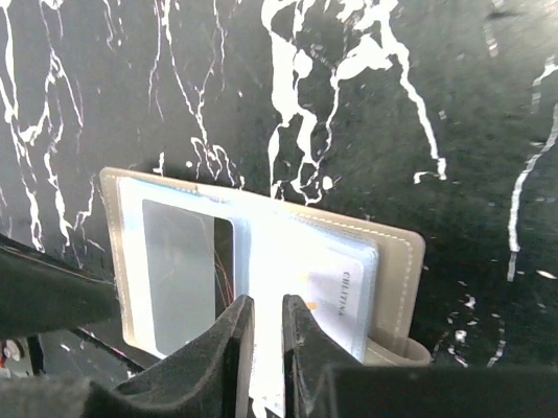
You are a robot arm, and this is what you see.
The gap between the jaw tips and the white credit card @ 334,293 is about 36 millimeters.
